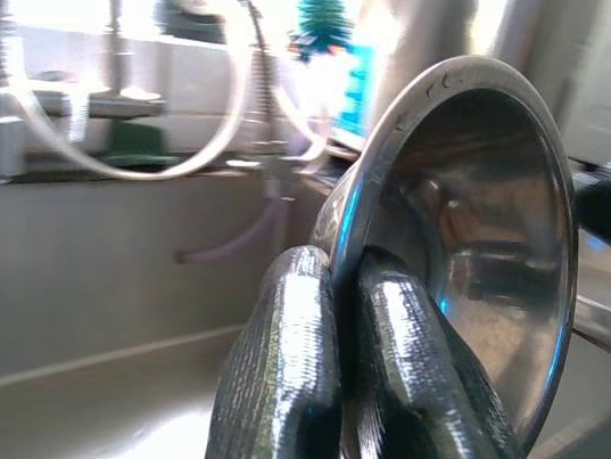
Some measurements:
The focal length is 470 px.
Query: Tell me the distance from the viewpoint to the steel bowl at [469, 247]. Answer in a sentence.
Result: In camera coordinates, the steel bowl at [469, 247] has a depth of 0.175m.
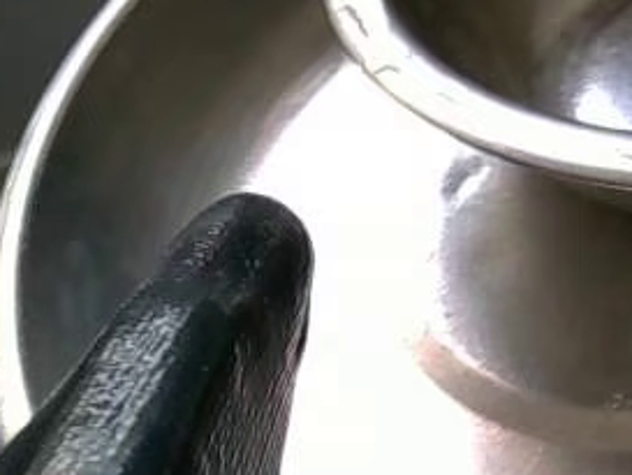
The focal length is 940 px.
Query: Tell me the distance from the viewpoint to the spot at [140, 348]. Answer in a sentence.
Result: In camera coordinates, the spot at [140, 348] has a depth of 0.071m.
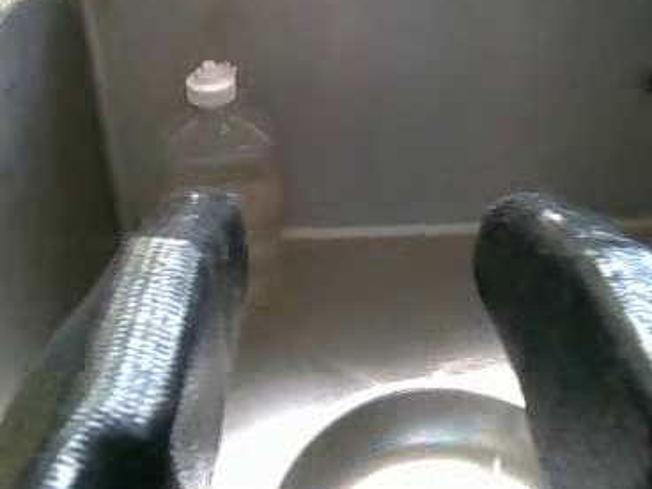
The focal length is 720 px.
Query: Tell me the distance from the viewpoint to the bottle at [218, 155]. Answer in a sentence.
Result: In camera coordinates, the bottle at [218, 155] has a depth of 0.425m.
